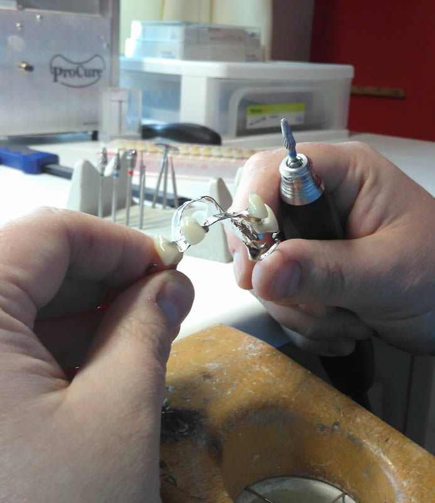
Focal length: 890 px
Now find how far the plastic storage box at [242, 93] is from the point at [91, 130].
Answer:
~19.3 cm
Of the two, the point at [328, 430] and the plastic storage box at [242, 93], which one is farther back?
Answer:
the plastic storage box at [242, 93]
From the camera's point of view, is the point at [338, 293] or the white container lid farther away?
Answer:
the white container lid
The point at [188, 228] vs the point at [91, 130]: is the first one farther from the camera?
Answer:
nope
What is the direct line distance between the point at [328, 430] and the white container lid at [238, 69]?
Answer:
~71.1 cm
